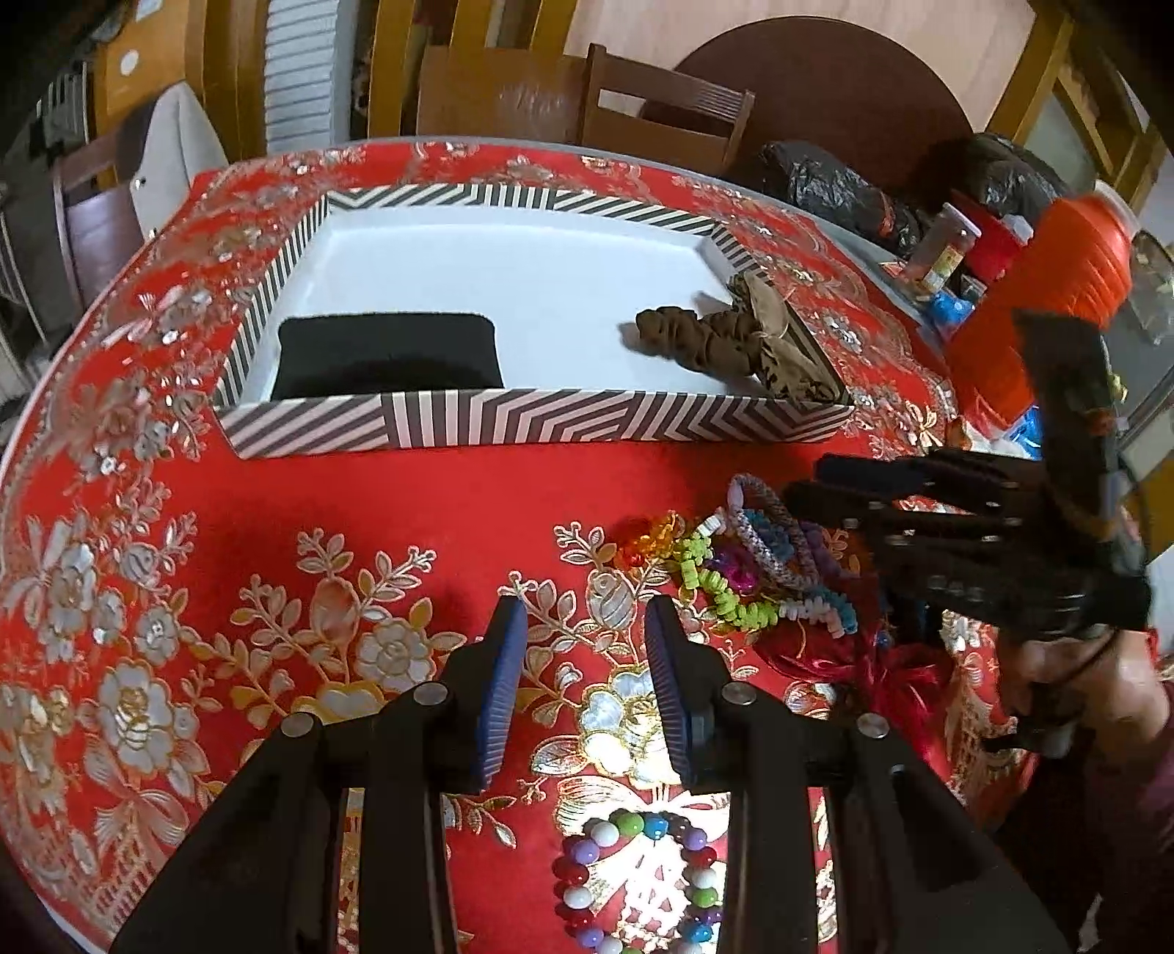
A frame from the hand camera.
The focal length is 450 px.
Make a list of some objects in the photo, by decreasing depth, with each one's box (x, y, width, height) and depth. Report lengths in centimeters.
black plastic bag: [757, 141, 166, 117], 66.7 cm
brown scrunchie: [635, 306, 125, 71], 25.4 cm
braided bracelet: [726, 474, 94, 118], 20.1 cm
dark red ribbon bow: [754, 581, 200, 187], 15.6 cm
striped box tray: [214, 183, 639, 275], 14.9 cm

